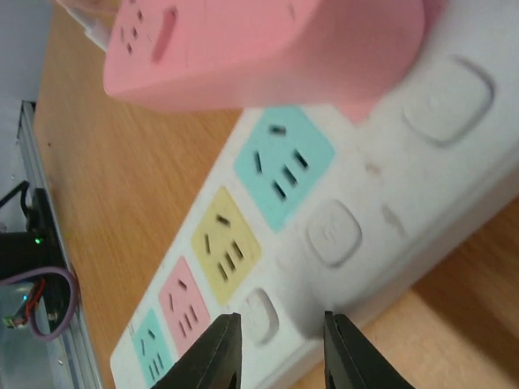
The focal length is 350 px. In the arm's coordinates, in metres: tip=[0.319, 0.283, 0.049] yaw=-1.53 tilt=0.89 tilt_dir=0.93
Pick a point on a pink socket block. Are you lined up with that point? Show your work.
Pink socket block: at (181, 55)
Spot straight below the gripper: (303, 325)
Error right in the image ≈ -0.015 m
Error up in the image ≈ 0.076 m
Image right, in the arm's axes = (cos(yaw), sin(yaw)) = (cos(-1.53), sin(-1.53)) = (0.041, -0.999)
Image up, in the arm's axes = (-sin(yaw), cos(yaw)) = (0.999, 0.041)
Move = error right · image right + error up · image up = -0.015 · (0.041, -0.999) + 0.076 · (0.999, 0.041) = (0.075, 0.018) m
Target = tip + move = (0.319, 0.283) + (0.075, 0.018) = (0.394, 0.301) m
Length of the move = √(0.075² + 0.018²) = 0.077 m
Lined up (within 0.02 m)? 0.077 ≥ 0.02, so no
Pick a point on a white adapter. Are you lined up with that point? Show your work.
White adapter: at (322, 212)
Spot straight below the gripper: (303, 325)
Error right in the image ≈ 0.008 m
Error up in the image ≈ 0.034 m
Image right, in the arm's axes = (cos(yaw), sin(yaw)) = (cos(-1.53), sin(-1.53)) = (0.041, -0.999)
Image up, in the arm's axes = (-sin(yaw), cos(yaw)) = (0.999, 0.041)
Move = error right · image right + error up · image up = 0.008 · (0.041, -0.999) + 0.034 · (0.999, 0.041) = (0.034, -0.007) m
Target = tip + move = (0.319, 0.283) + (0.034, -0.007) = (0.353, 0.276) m
Length of the move = √(0.034² + (-0.007)²) = 0.035 m
Lined up (within 0.02 m)? 0.035 ≥ 0.02, so no
